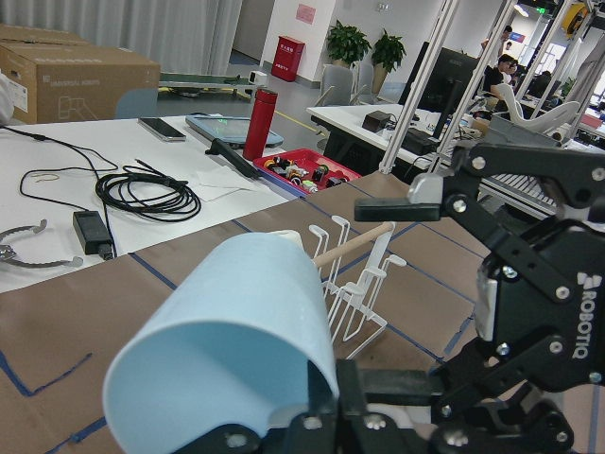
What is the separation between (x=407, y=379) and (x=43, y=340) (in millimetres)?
483

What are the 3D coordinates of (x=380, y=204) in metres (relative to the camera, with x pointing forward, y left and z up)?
(0.191, -0.033, 0.010)

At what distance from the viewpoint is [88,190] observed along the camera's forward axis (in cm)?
98.0

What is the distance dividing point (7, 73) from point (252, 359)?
120.77 inches

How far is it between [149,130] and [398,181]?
79.7 centimetres

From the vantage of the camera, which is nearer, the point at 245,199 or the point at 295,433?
the point at 295,433

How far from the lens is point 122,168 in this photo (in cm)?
110.9

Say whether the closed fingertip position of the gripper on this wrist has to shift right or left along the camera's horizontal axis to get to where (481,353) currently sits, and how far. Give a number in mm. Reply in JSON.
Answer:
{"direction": "right", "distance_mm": 68}

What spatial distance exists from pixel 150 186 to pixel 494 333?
0.996 m

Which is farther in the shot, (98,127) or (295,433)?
(98,127)

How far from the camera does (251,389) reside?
0.170 metres

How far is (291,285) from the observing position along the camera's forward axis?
0.482 feet

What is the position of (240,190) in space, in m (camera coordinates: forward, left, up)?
(1.201, 0.176, 0.105)

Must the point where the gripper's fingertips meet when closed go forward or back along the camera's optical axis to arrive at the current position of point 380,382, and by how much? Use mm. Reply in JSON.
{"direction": "forward", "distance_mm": 52}

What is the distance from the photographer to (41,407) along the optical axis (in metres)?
0.456

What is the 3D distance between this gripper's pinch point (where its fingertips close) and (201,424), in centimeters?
5.0

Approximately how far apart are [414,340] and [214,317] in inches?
26.79

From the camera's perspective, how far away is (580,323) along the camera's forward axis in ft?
0.611

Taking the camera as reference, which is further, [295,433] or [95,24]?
[95,24]

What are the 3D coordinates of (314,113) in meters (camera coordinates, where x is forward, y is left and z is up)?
(2.254, -0.048, 0.591)

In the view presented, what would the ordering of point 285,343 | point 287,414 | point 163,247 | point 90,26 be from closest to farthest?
1. point 287,414
2. point 285,343
3. point 163,247
4. point 90,26

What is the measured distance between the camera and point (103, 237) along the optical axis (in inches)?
31.66

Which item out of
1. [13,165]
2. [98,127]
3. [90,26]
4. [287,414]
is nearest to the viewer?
[287,414]

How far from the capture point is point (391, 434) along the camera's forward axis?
0.109 meters

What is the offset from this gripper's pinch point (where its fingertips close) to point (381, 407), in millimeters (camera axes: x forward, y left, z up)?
(40, -23, -24)

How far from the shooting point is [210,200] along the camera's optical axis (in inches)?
43.32

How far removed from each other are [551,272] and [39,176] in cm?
105.8
